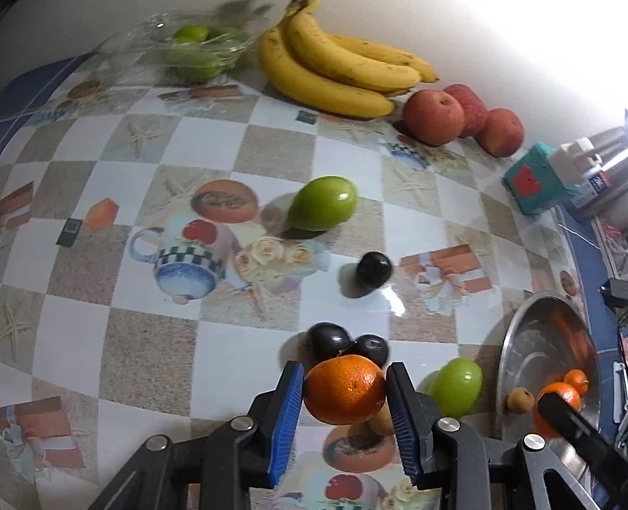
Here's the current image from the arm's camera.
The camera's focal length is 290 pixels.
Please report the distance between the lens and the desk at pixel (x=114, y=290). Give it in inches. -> 6.6
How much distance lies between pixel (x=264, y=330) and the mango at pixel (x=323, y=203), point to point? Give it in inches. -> 3.7
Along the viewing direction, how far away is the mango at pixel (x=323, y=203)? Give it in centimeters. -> 19.9
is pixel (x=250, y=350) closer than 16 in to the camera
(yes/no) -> yes
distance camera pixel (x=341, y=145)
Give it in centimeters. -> 27.3
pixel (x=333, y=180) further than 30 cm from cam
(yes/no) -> no
